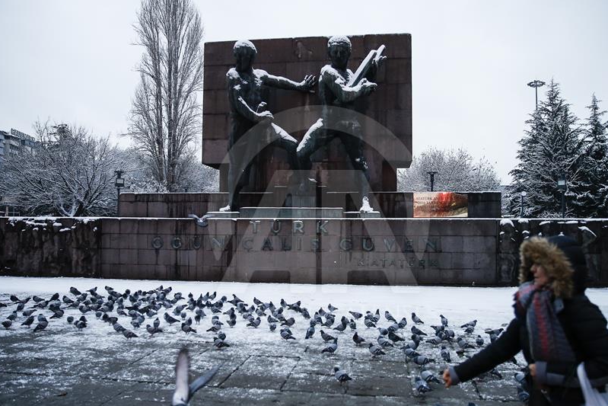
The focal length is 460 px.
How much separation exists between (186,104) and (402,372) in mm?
34147

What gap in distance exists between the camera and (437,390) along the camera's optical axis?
401 cm

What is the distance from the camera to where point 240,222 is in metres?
11.0

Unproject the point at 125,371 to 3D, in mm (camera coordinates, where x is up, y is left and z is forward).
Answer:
(-1657, 1759, 4501)

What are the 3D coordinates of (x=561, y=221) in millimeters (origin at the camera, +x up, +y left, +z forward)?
(-414, -5865, 10147)

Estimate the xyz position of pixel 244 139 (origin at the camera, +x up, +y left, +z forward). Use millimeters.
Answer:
(1647, 1527, 11871)

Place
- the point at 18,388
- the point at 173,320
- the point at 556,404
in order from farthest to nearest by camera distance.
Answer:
the point at 173,320 → the point at 18,388 → the point at 556,404

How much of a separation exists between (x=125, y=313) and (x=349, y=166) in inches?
295

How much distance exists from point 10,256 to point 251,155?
6.78 metres

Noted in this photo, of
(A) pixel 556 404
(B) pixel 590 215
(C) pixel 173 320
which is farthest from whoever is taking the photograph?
(B) pixel 590 215

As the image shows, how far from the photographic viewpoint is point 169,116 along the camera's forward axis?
115 feet

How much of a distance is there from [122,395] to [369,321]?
11.2 ft

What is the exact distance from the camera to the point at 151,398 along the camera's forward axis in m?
3.80

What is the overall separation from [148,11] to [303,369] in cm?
3676

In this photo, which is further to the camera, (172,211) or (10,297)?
(172,211)

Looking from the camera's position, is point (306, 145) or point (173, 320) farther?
point (306, 145)

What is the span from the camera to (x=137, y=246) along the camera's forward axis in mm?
11554

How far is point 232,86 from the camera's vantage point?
38.6ft

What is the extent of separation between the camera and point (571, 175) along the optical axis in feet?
98.4

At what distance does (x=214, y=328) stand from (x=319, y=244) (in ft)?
16.1

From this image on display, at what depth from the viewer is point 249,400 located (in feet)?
12.3

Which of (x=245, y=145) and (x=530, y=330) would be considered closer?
(x=530, y=330)

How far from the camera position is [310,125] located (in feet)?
43.0
